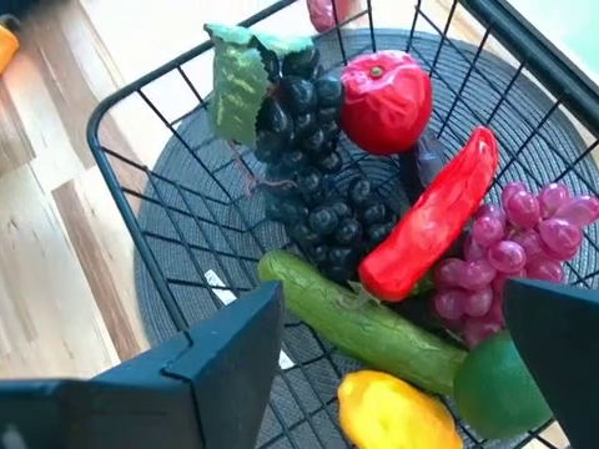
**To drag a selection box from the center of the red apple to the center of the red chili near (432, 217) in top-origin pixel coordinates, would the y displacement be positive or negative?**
positive

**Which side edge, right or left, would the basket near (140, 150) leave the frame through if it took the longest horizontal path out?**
right

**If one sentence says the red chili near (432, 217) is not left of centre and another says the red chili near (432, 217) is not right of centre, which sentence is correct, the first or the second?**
the first

